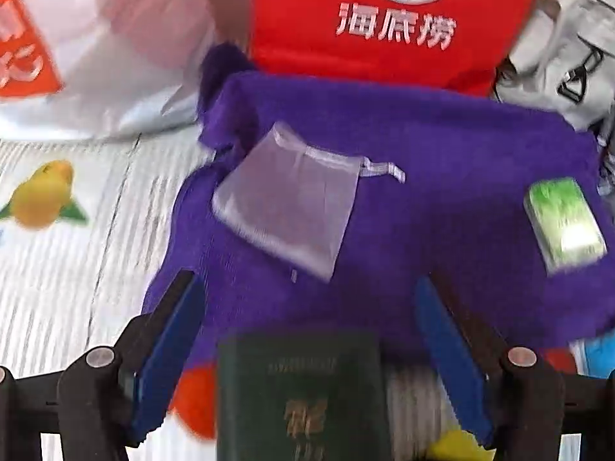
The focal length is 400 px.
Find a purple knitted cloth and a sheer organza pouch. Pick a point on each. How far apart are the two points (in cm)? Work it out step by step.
Purple knitted cloth: pixel (447, 219), depth ≈ 29.4 cm
Sheer organza pouch: pixel (285, 206), depth ≈ 27.7 cm
Gap in the image plane ≈ 12.3 cm
Depth gap = 29.4 - 27.7 = 1.7 cm
Straight-line distance = √(gap in the image plane² + depth gap²) = √(12.3² + 1.7²) = 12.4 cm
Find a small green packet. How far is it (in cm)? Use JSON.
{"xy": [566, 222], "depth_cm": 27.3}
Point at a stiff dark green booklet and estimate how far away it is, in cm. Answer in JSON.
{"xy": [305, 445], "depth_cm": 14.2}
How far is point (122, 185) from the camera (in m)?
0.278
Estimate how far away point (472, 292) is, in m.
0.256
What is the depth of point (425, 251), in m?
0.274
